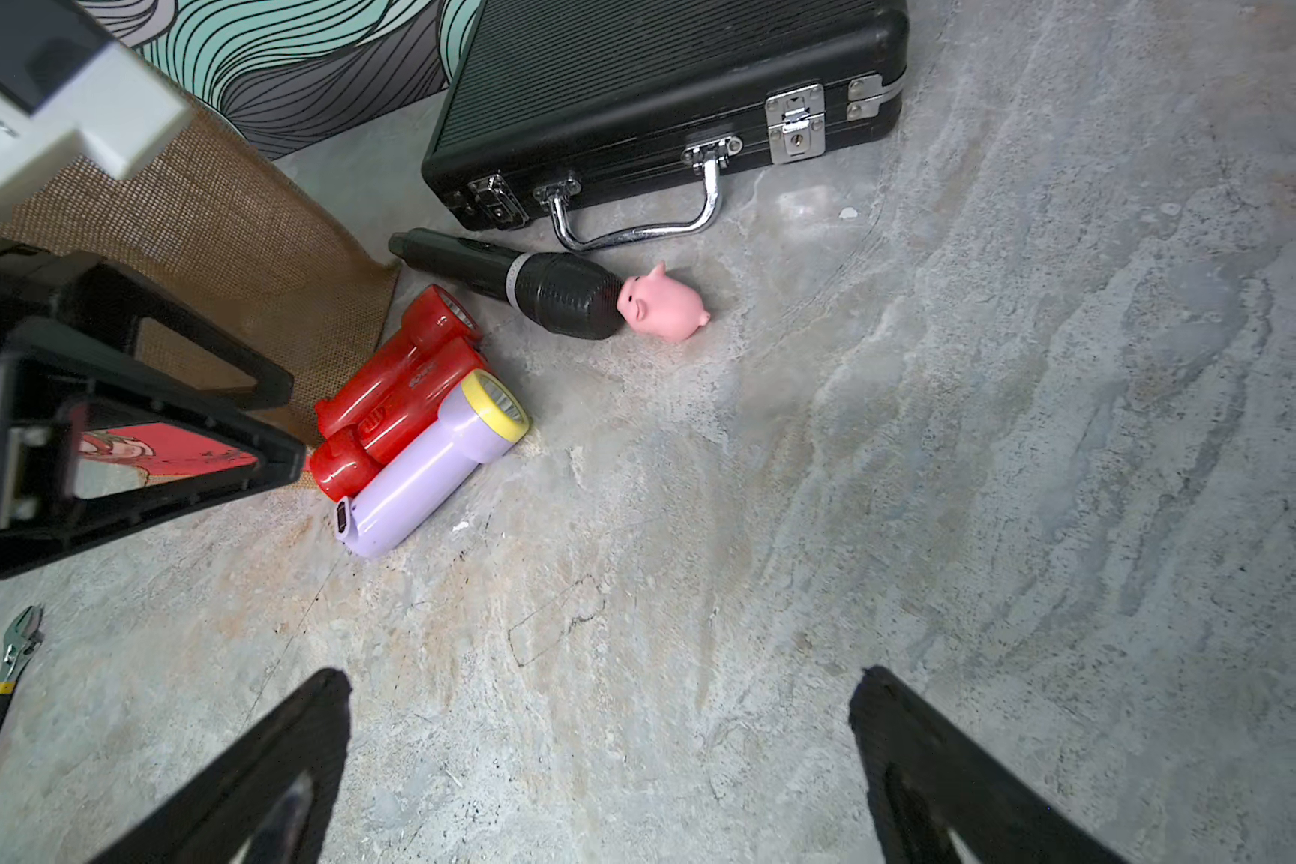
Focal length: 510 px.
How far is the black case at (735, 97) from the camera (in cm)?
33.5
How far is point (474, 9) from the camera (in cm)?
49.4
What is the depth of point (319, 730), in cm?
8.9
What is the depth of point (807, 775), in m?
0.19
